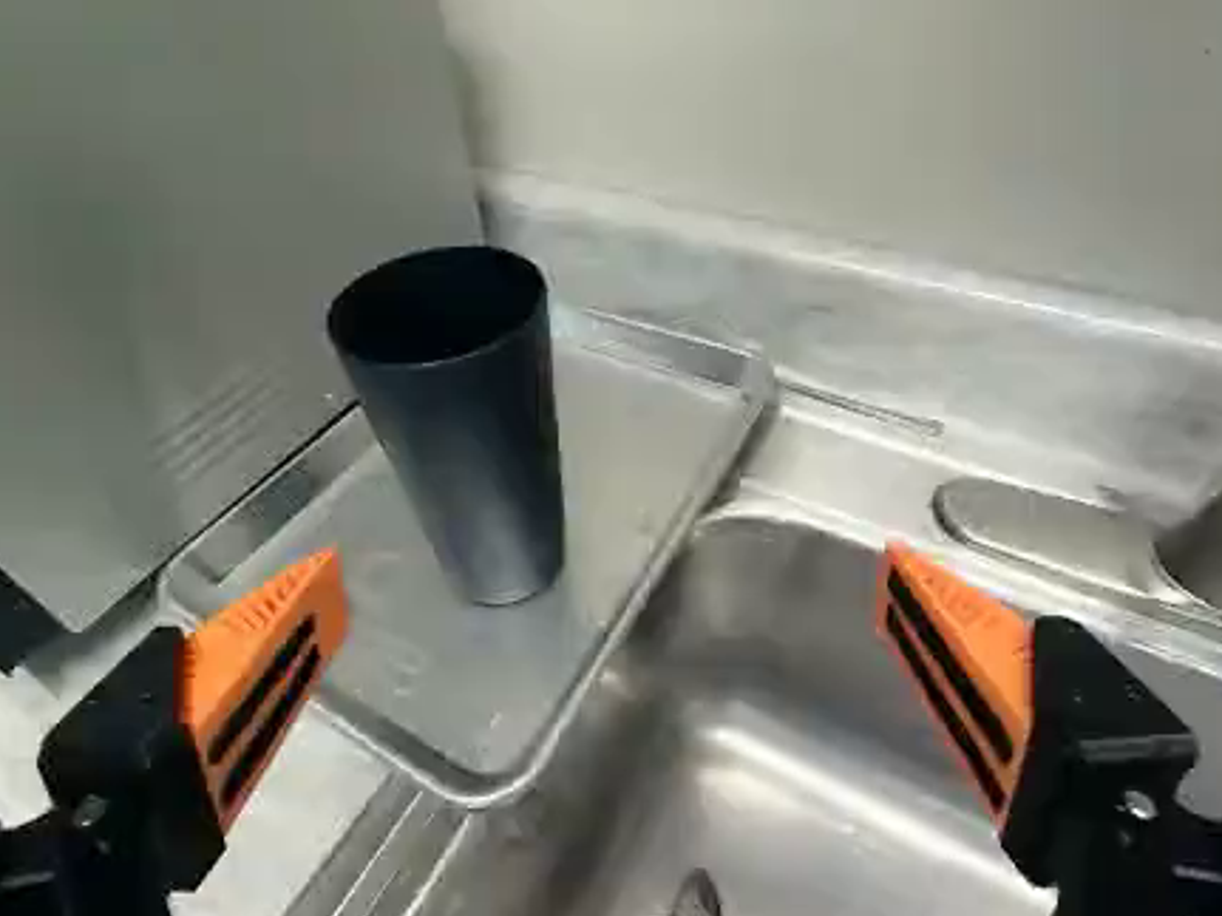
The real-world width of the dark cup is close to 74 millimeters.
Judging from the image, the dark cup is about 174 millimeters long.
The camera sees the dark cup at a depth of 323 millimeters.
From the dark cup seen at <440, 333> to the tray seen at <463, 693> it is 171 millimeters.
